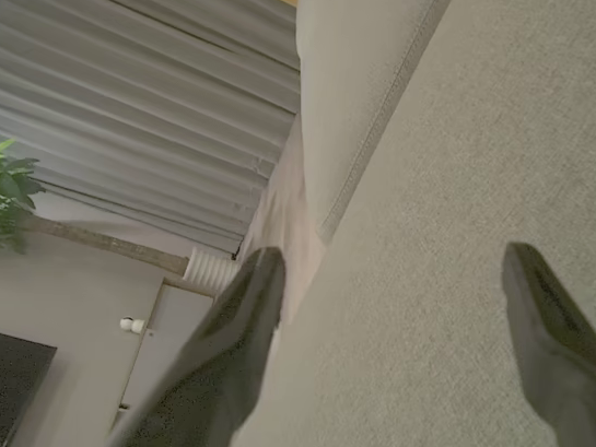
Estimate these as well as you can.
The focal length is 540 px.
(1) I'd like to know which is nearer the camera: the surface at (x=2, y=304) or the surface at (x=201, y=61).
Solution: the surface at (x=2, y=304)
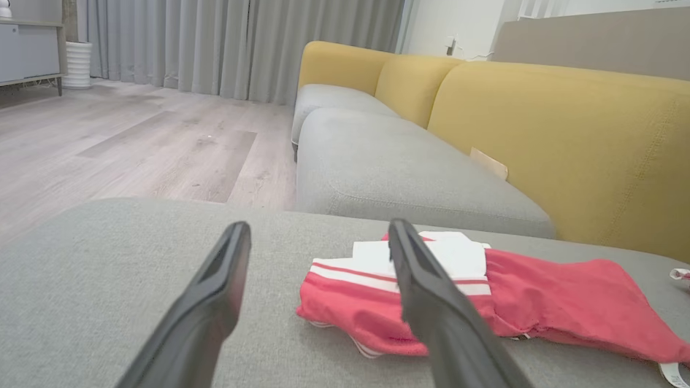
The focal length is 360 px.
(2) I'd like to know which is nearer the camera: the surface at (x=202, y=96) or the surface at (x=631, y=99).
Solution: the surface at (x=631, y=99)
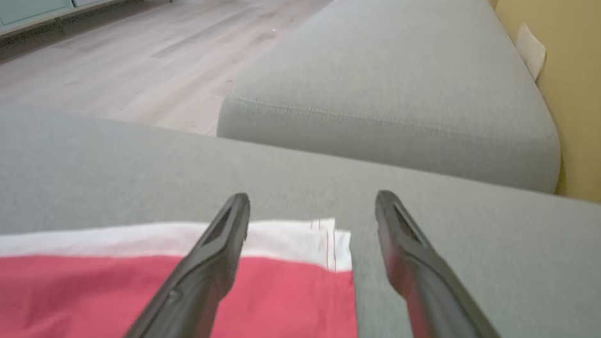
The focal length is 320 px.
(3) I'd like to know which is nearer the camera: the surface at (x=50, y=151) or the surface at (x=536, y=135).
Solution: the surface at (x=50, y=151)
